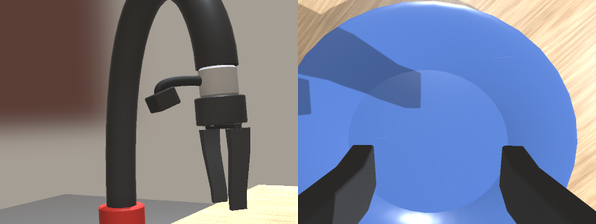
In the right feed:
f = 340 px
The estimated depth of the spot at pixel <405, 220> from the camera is 9.2 inches.
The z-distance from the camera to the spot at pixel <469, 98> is 8.0 inches.
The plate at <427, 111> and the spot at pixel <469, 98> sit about 1.1 inches from each other.
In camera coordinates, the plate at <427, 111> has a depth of 8.1 inches.
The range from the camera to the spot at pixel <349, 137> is 8.4 inches.
